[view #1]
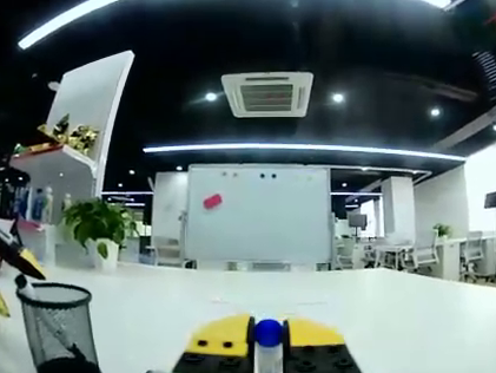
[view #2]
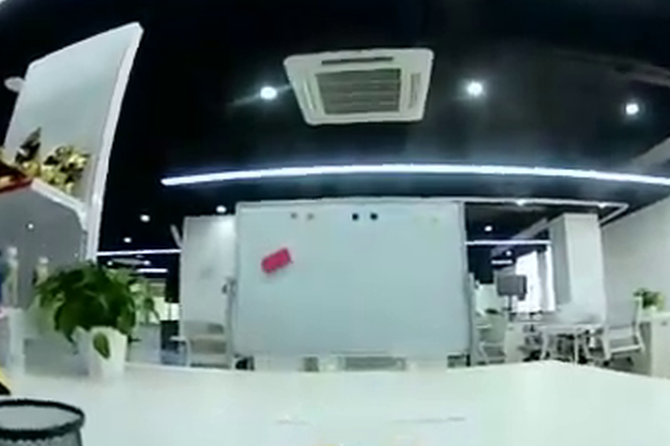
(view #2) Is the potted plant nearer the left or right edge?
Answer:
left
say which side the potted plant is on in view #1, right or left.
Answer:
left
